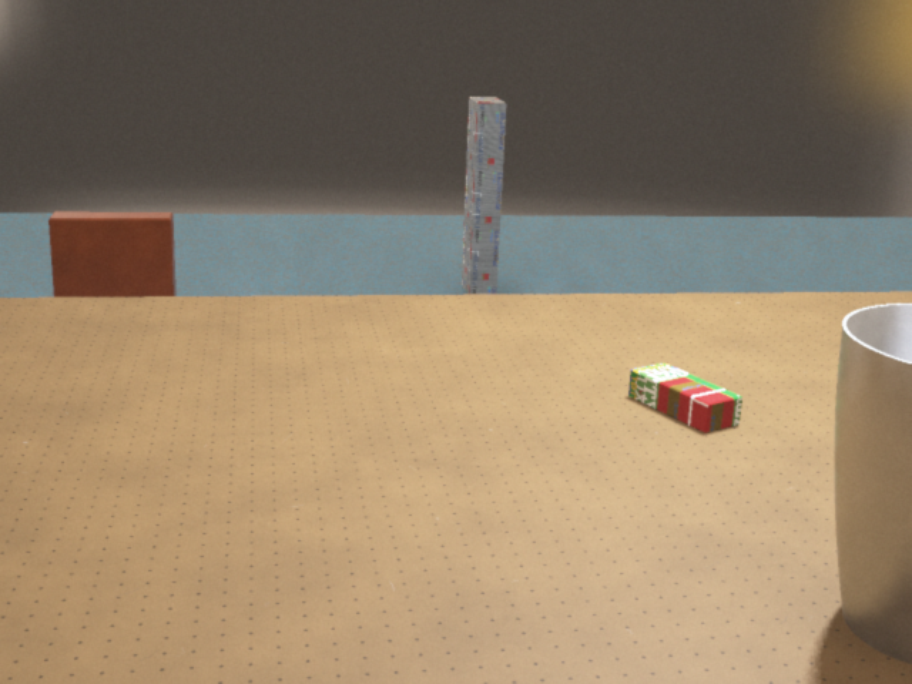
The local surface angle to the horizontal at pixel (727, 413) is 90 deg.
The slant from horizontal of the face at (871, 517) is 82 deg.
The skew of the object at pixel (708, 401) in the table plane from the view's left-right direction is 57 deg.
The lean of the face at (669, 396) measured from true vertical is 1 deg.
